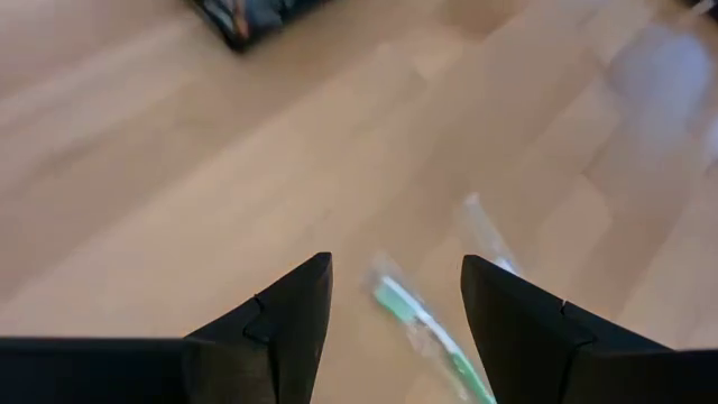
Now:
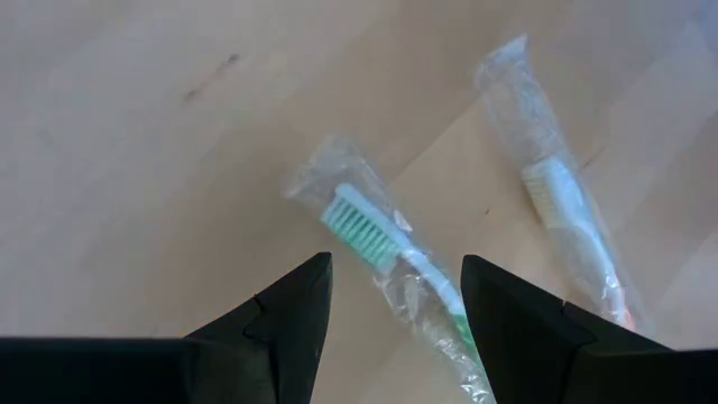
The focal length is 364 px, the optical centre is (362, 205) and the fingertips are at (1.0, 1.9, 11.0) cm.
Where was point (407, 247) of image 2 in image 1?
[420, 311]
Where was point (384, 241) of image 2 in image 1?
[408, 308]
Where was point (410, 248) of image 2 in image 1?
[422, 312]
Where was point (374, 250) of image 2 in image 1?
[403, 312]
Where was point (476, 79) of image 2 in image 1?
[454, 215]
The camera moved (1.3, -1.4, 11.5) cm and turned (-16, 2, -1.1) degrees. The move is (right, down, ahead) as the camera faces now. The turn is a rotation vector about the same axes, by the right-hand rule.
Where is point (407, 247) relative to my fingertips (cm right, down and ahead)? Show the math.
In image 1: (420, 311)
Lens distortion: small
Without the rotation = (420, 311) rotated by (16, -2, 1.1) degrees = (404, 207)
Shift in y = 207 - 247 = -40 px
Pixels from centre = 207 - 205 = 2 px
Depth = (focal length * move down - pixels from centre * move ahead) / shift = (364 * (-1.4) - 2 * 11.5) / (-40) = (-509.6 - 23) / (-40) = -532.6 / (-40) = 13.3 cm
Right of the camera = (x - centre x) * depth / focal length = (407 - 362) * 13.3 / 364 = 1.6 cm
Down from the camera = (y - centre y) * depth / focal length = (247 - 205) * 13.3 / 364 = 1.5 cm
From the fingertips = (right, down, depth) - fingertips = (1.6, 1.5, 13.3) - (1.0, 1.9, 11.0) = (0.6, -0.4, 2.3) cm
Between the fingers? no
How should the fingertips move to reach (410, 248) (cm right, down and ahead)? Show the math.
In image 1: (422, 312)
Lens distortion: small
Without the rotation = (422, 312) rotated by (16, -2, 1.1) degrees = (406, 208)
Shift in y = 208 - 248 = -40 px
Pixels from centre = 208 - 205 = 3 px
Depth = (focal length * move down - pixels from centre * move ahead) / shift = (364 * (-1.4) - 3 * 11.5) / (-40) = (-509.6 - 34.5) / (-40) = -544.1 / (-40) = 13.6 cm
Right of the camera = (x - centre x) * depth / focal length = (410 - 362) * 13.6 / 364 = 1.8 cm
Down from the camera = (y - centre y) * depth / focal length = (248 - 205) * 13.6 / 364 = 1.6 cm
From the fingertips = (right, down, depth) - fingertips = (1.8, 1.6, 13.6) - (1.0, 1.9, 11.0) = (0.8, -0.3, 2.6) cm
Between the fingers? no
